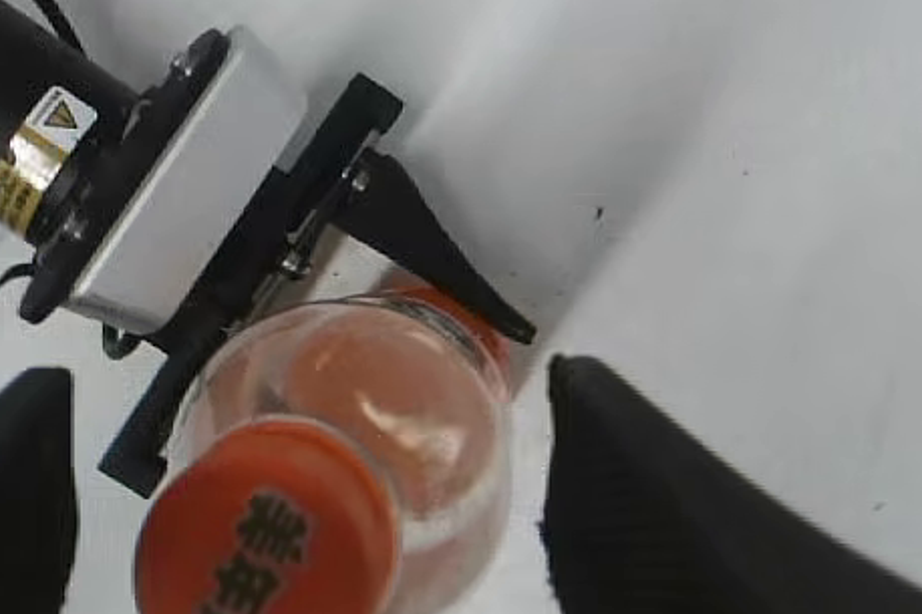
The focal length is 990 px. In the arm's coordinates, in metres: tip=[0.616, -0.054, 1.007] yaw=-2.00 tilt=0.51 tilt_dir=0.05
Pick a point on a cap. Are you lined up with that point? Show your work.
Cap: at (264, 586)
Spot straight below the gripper: (310, 444)
Gap right in the image ≈ -0.001 m
Gap up in the image ≈ -0.014 m
Image right, in the arm's axes = (cos(yaw), sin(yaw)) = (cos(-2.00), sin(-2.00)) = (-0.416, -0.909)
Image up, in the arm's axes = (-sin(yaw), cos(yaw)) = (0.909, -0.416)
Move = gap right × image right + gap up × image up = -0.001 × (-0.416, -0.909) + (-0.014) × (0.909, -0.416) = (-0.012, 0.007) m
Goal = tip + move = (0.616, -0.054) + (-0.012, 0.007) = (0.604, -0.047) m
Distance to move = √((-0.012)² + 0.007²) = 0.014 m
Lined up (within 0.02 m)? 0.014 < 0.02, so yes
